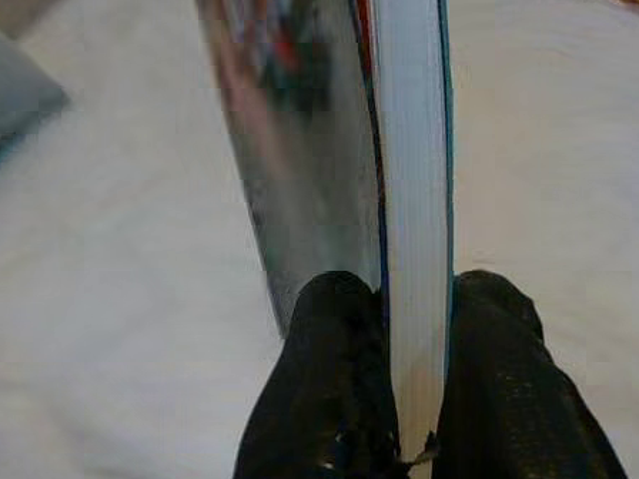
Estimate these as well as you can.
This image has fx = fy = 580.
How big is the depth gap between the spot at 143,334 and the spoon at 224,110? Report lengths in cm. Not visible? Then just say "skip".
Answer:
skip
